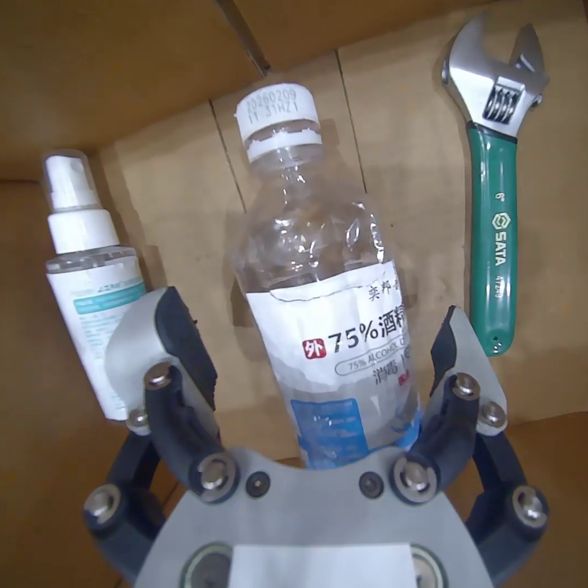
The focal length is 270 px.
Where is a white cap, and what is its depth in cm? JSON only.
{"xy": [278, 109], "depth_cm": 8.7}
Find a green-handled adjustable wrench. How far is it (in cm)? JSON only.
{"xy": [495, 222], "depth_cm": 12.2}
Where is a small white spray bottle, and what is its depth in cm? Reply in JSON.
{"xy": [90, 279], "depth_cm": 12.5}
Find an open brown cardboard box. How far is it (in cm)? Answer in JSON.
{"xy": [139, 67], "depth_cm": 8.7}
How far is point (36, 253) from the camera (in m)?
0.138
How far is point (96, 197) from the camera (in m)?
0.129
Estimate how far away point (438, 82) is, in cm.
11.2
